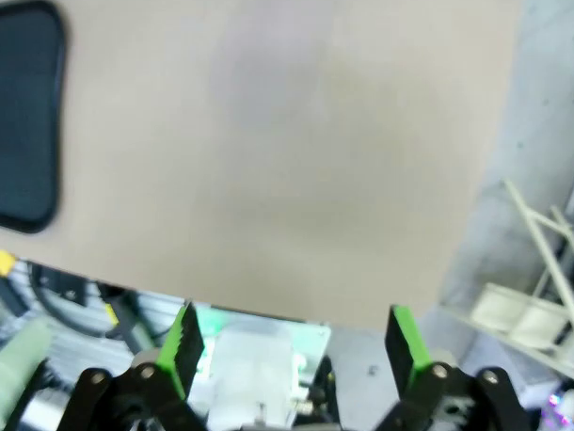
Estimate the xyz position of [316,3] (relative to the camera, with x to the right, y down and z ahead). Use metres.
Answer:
(0.024, -0.179, 0.250)

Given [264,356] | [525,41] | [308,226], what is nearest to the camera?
[308,226]

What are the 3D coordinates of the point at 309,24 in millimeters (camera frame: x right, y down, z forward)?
(18, -160, 257)

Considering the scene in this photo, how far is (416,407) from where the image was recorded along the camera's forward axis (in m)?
0.08

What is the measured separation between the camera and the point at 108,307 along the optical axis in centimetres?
48.5

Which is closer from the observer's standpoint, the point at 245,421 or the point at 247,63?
the point at 247,63

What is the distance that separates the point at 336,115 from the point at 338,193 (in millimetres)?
73

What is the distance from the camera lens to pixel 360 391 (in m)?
1.72

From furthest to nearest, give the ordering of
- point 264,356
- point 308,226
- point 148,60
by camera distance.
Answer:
point 264,356 > point 308,226 > point 148,60

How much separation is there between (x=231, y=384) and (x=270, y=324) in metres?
0.12

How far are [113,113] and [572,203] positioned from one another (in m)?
1.80

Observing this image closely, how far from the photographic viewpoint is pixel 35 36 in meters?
0.24

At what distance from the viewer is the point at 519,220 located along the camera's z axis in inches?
50.99

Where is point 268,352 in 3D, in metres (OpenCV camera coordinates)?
(-0.029, 0.211, 0.498)

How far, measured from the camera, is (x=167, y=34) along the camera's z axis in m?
0.26

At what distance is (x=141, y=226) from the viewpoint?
32.7 cm

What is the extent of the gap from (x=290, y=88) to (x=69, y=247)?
296 mm

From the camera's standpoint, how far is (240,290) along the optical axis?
0.35 m

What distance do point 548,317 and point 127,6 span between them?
1482 mm

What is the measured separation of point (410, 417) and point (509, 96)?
1442mm

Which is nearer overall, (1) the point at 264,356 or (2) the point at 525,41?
(1) the point at 264,356

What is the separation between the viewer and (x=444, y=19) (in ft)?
0.82

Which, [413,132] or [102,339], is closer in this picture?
[413,132]
